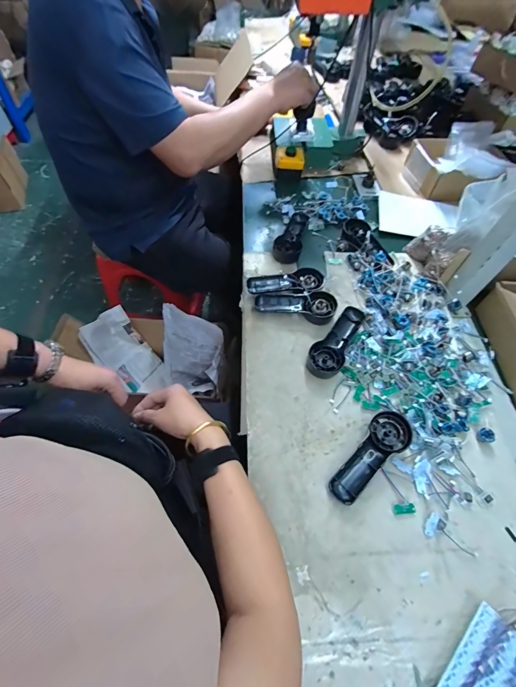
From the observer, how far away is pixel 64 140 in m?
0.752

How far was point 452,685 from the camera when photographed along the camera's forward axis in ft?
1.118

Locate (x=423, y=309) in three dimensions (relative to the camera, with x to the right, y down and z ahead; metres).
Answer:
(0.321, -0.066, 0.621)

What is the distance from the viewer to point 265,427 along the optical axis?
489 mm

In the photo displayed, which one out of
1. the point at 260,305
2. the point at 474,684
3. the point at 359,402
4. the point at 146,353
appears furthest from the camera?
the point at 146,353

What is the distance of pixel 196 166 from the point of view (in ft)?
2.338

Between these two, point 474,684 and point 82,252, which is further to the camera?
point 82,252

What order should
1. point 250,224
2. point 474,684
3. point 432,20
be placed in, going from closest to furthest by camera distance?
1. point 474,684
2. point 250,224
3. point 432,20

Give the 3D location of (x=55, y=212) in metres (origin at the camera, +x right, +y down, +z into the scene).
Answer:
(-1.147, -0.742, 1.809)

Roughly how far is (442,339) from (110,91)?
31.77 inches

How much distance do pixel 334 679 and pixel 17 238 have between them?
7.141 ft

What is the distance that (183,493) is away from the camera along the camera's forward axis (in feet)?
1.389

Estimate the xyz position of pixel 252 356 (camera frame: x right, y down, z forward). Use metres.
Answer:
(-0.010, 0.023, 0.553)

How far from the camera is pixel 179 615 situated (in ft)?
0.744

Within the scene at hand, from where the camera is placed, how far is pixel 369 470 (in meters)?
0.447

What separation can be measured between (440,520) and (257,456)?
0.260 m

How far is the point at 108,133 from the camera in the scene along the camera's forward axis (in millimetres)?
704

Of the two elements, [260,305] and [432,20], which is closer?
[260,305]

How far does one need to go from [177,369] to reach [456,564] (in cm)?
90.8

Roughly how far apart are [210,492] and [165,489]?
7.9 centimetres

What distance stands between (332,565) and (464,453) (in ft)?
0.844

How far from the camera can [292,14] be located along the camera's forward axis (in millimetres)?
1576

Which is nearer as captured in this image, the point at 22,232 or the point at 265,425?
the point at 265,425
